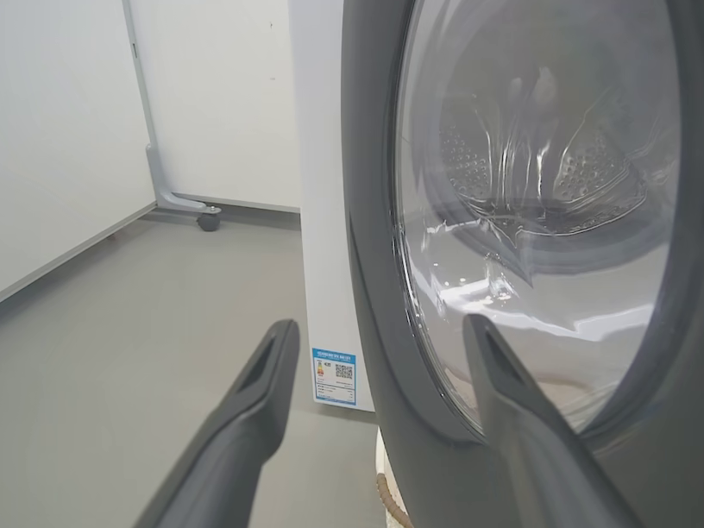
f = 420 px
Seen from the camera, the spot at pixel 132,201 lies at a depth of 46 inches.
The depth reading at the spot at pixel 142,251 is 46 inches.
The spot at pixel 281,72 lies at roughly 41 inches from the camera.
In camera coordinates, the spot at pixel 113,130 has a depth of 42 inches.
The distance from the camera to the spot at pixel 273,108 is 44 inches.
